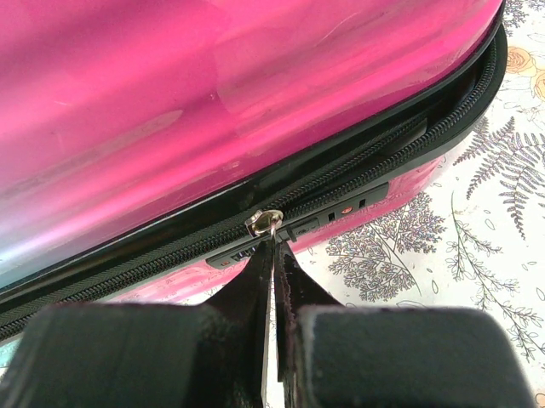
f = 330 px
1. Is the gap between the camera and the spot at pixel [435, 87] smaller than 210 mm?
yes
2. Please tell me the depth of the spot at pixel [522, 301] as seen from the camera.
209 mm
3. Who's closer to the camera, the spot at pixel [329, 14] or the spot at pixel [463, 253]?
the spot at pixel [329, 14]
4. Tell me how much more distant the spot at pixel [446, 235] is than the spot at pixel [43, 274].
99 mm
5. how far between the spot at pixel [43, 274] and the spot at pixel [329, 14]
141 mm
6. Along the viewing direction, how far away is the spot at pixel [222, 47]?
81 mm
